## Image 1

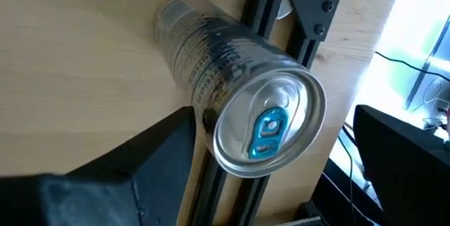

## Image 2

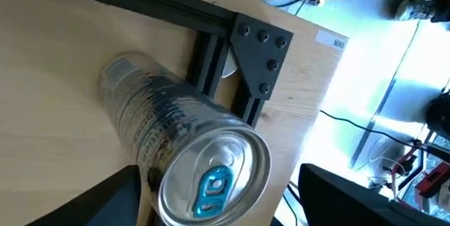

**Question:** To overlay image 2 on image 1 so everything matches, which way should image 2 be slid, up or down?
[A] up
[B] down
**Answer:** [A]

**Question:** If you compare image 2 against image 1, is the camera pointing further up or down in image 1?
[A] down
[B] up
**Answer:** [A]

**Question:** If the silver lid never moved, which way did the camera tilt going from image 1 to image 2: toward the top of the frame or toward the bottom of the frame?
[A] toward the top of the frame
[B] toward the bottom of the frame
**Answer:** [A]

